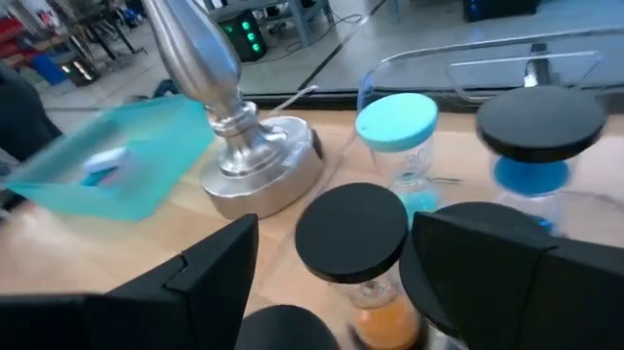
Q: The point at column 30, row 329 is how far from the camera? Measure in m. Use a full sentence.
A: Seen from the camera, the point at column 30, row 329 lies at a depth of 0.04 metres.
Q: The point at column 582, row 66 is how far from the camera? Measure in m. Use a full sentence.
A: Seen from the camera, the point at column 582, row 66 lies at a depth of 0.27 metres.
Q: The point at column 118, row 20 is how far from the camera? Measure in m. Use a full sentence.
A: Seen from the camera, the point at column 118, row 20 lies at a depth of 5.00 metres.
